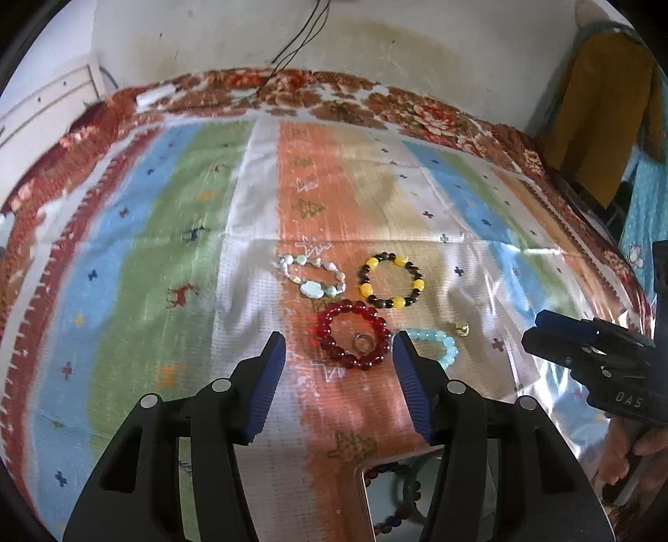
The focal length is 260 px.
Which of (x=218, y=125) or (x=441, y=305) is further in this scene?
(x=218, y=125)

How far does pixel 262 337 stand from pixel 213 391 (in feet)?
0.47

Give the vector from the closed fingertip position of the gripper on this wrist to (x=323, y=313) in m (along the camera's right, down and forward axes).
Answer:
(-0.014, 0.001, 0.111)

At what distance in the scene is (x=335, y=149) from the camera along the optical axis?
1.556 feet

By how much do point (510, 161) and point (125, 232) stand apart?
1.23m

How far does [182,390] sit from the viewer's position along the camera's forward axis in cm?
16.1

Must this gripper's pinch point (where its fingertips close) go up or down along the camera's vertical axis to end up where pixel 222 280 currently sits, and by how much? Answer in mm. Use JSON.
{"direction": "up", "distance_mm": 30}

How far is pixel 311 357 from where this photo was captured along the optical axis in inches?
8.38

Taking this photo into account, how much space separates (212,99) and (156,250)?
24.14 inches

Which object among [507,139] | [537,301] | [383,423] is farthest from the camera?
[507,139]

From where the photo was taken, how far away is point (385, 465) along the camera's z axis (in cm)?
15.8

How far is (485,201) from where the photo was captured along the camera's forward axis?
0.49m

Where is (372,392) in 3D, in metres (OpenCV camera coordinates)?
(0.029, 0.100, 0.203)

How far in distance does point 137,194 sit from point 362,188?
364 mm

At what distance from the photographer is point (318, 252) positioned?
29.3cm

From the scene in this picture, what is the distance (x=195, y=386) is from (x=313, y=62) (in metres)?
1.01

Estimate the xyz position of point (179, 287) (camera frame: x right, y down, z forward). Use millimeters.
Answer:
(-158, 12, 220)

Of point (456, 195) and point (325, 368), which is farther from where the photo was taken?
point (456, 195)

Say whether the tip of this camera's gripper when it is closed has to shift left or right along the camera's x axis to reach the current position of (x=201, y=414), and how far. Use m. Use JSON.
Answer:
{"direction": "left", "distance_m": 0.041}

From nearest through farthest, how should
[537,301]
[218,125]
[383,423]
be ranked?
[383,423] → [537,301] → [218,125]

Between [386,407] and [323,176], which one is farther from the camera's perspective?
[323,176]

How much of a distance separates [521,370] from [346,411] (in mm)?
214

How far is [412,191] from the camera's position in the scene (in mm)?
429

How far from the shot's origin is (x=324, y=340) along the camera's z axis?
0.22 metres

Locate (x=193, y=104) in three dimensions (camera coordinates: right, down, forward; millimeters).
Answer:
(-425, -502, 535)

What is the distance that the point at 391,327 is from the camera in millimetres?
251

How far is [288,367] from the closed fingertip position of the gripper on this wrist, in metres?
0.09
